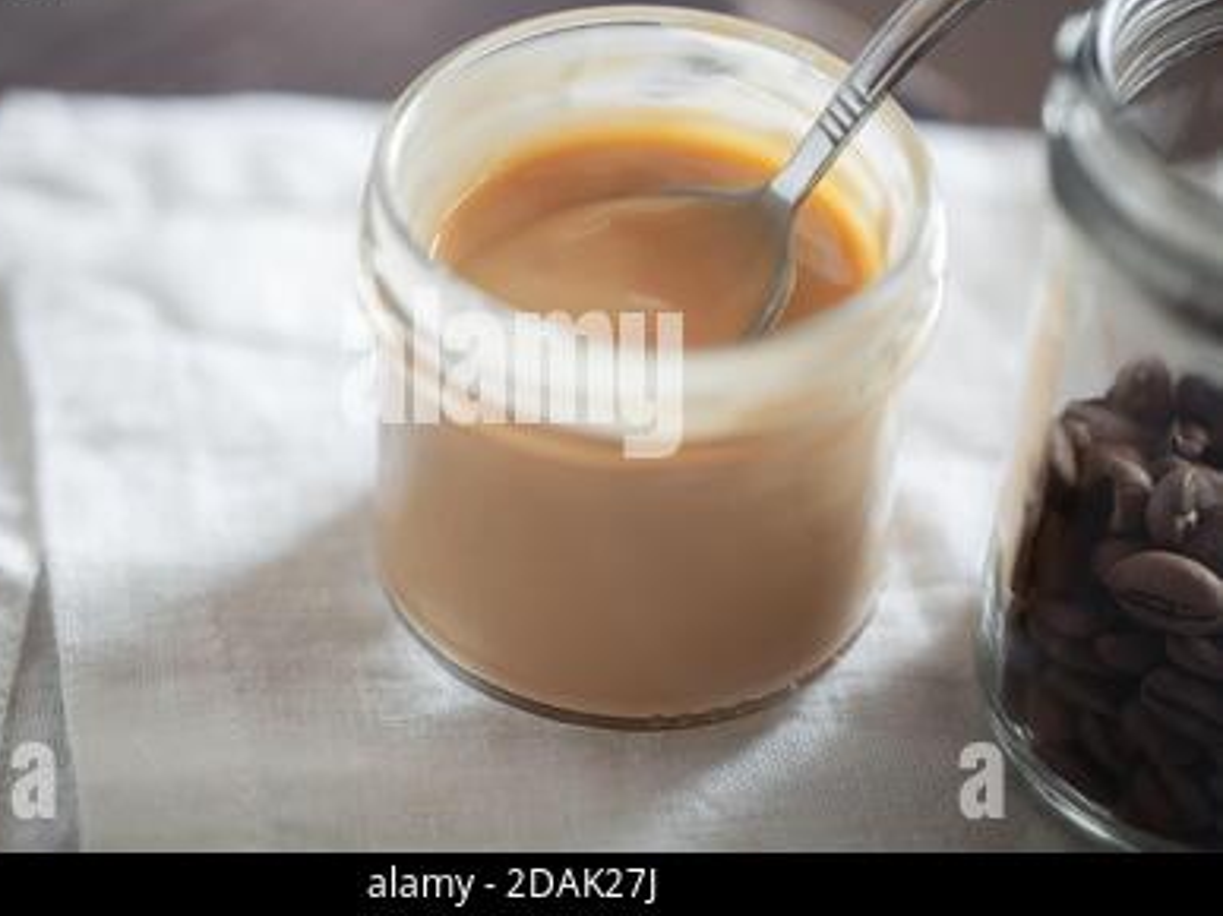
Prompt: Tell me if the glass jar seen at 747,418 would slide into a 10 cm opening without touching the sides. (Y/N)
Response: Y

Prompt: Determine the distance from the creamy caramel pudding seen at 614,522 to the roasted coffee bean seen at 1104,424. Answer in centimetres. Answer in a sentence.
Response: The creamy caramel pudding seen at 614,522 and the roasted coffee bean seen at 1104,424 sit about 5.7 cm from each other.

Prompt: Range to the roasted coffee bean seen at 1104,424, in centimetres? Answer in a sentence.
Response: The camera sees the roasted coffee bean seen at 1104,424 at a depth of 35.7 cm.

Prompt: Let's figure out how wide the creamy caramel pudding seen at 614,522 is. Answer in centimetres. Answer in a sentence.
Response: The physical width of the creamy caramel pudding seen at 614,522 comes out to 5.8 cm.

